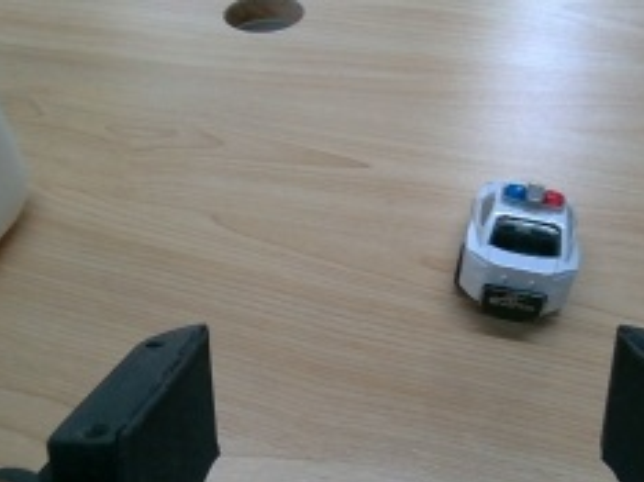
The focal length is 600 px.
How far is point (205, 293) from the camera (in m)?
0.229
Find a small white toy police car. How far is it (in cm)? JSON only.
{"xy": [518, 265], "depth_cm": 20.0}
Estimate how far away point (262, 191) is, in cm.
26.5
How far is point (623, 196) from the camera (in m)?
0.264
